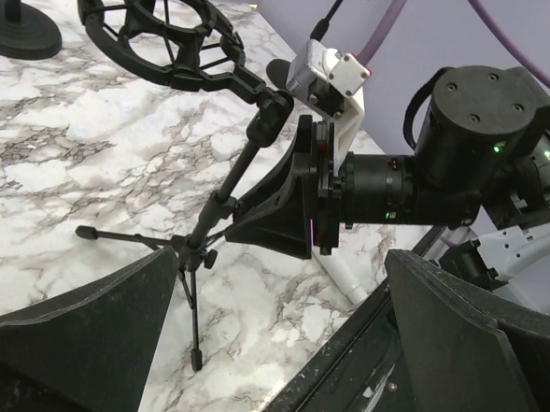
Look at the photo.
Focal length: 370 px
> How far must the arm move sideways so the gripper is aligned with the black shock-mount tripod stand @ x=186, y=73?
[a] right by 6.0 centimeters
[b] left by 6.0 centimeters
[b]
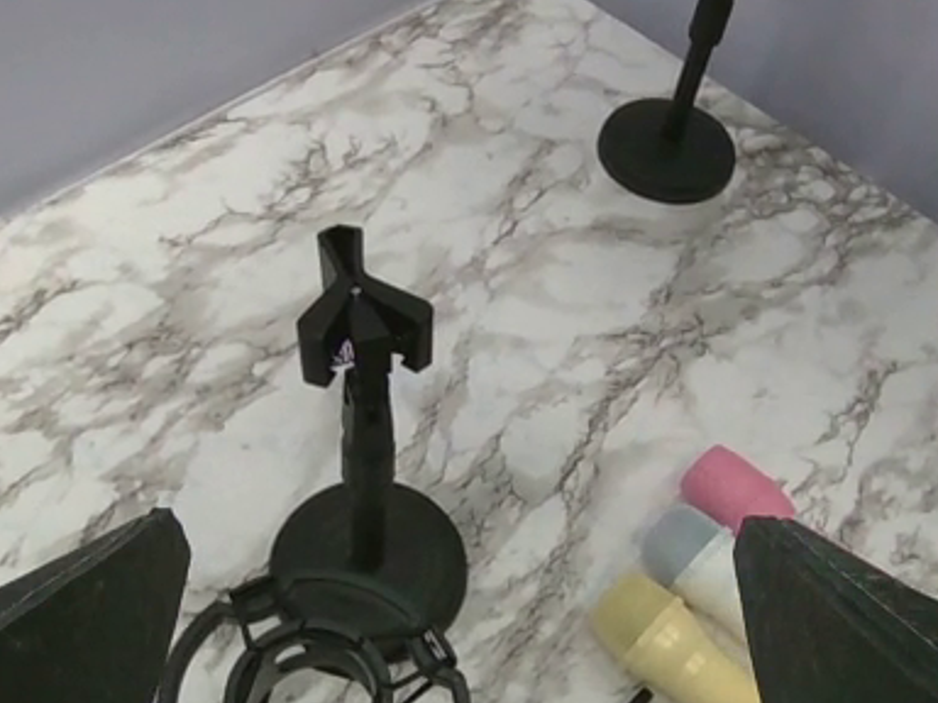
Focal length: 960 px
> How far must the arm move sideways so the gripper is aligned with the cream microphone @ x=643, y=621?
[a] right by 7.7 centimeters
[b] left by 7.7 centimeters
[a]
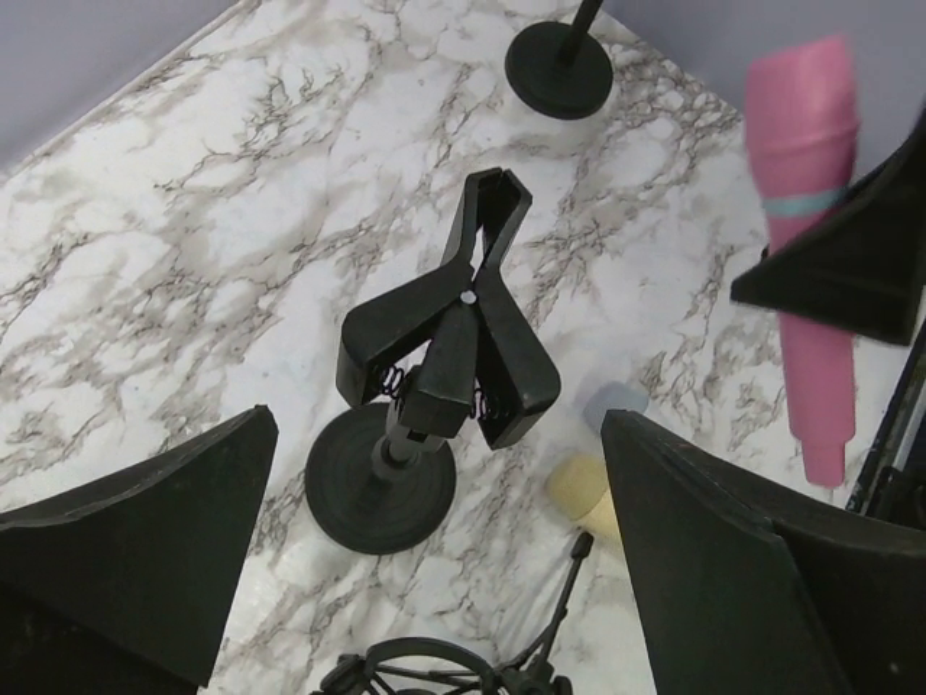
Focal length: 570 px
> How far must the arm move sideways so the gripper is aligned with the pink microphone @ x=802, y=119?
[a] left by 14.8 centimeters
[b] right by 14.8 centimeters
[b]
